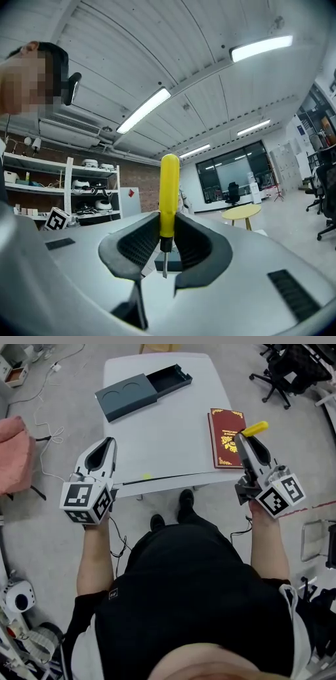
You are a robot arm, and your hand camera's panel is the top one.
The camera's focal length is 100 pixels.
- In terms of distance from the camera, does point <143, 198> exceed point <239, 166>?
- No
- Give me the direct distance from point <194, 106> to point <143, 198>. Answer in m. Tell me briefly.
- Roughly 3.18 metres.
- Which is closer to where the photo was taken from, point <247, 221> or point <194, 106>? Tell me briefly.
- Point <247, 221>, I think.
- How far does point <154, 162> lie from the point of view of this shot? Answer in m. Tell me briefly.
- I'd estimate 3.86 metres.
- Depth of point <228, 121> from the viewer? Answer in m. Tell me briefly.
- I'd say 2.69 metres.
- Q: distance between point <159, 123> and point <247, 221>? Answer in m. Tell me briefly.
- Looks like 2.72 metres.
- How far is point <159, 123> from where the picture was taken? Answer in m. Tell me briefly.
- The depth is 2.44 metres.
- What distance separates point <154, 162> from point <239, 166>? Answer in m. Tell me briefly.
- ~4.05 metres
